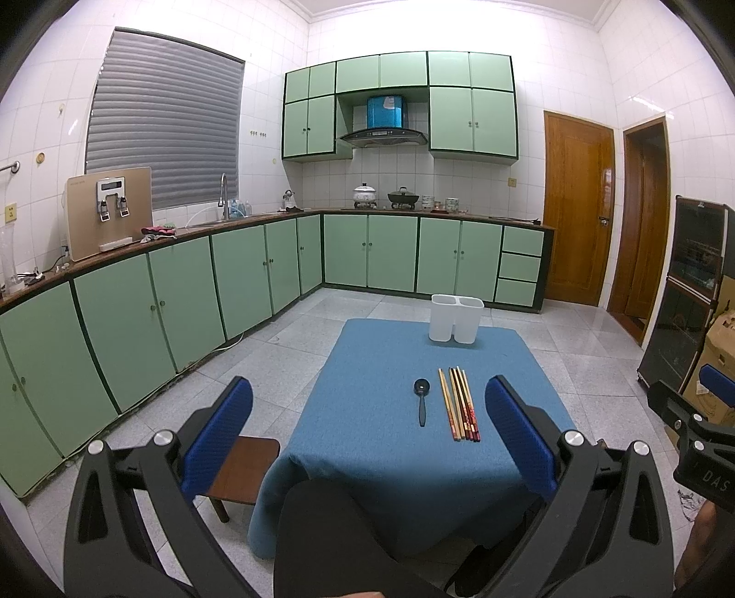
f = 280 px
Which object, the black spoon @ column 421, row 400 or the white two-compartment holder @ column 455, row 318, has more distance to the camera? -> the white two-compartment holder
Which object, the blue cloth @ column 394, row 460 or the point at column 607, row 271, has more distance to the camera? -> the point at column 607, row 271
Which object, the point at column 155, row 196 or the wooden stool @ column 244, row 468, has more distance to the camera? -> the point at column 155, row 196
